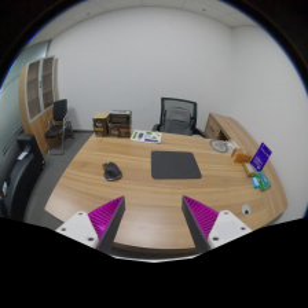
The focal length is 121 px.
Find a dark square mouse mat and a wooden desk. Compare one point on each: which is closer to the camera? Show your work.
Dark square mouse mat: pixel (175, 165), depth: about 61.9 cm
Wooden desk: pixel (138, 193), depth: about 47.9 cm
Comparison: 47.9 < 61.9
Closer to the camera: wooden desk
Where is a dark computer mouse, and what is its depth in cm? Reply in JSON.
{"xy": [112, 172], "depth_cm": 52.0}
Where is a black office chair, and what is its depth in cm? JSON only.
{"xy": [176, 114], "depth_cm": 117.6}
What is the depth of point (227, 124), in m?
1.231
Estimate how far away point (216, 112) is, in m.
1.803
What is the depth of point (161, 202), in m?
0.452
